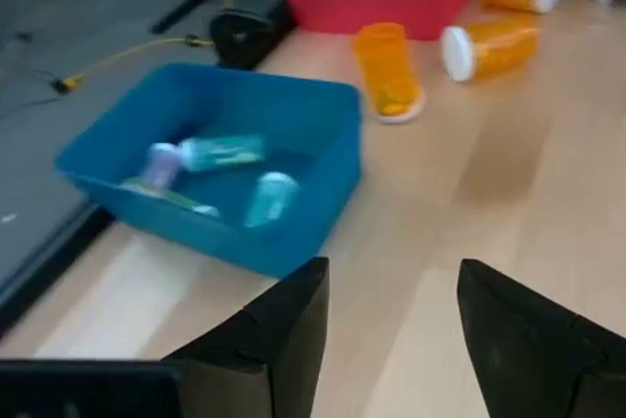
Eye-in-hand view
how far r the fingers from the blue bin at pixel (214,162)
Around 0.270 m

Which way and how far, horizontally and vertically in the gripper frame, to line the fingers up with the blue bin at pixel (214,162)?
Left 0.124 m, down 0.029 m

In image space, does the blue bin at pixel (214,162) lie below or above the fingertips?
Above

